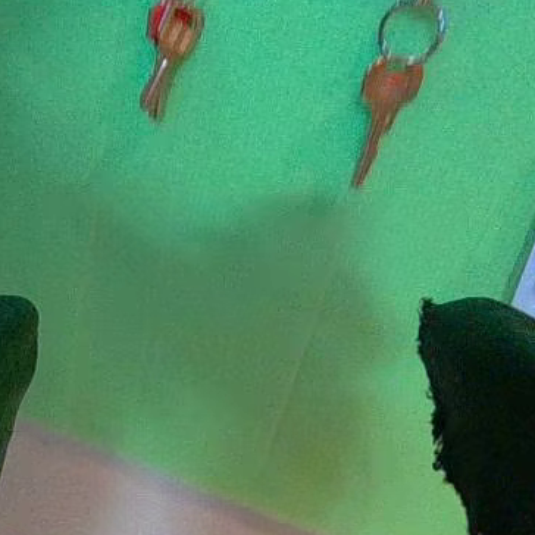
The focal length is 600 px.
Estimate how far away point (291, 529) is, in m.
0.346
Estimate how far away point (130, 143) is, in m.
0.271
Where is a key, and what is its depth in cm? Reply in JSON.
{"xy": [175, 21], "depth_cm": 23.8}
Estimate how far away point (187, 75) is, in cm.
24.9
